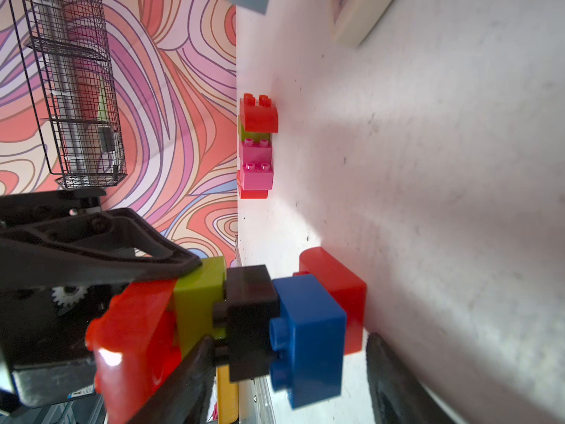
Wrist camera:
Q1. Moving the lime green brick @ x=199, y=290 only sideways to close the gap with the blue brick @ x=308, y=330, does it go left or right?
A1. right

Q2. From the camera's perspective, is 'to the right of the lime green brick @ x=199, y=290' a wrong description of where the blue brick @ x=308, y=330 is?
A2. no

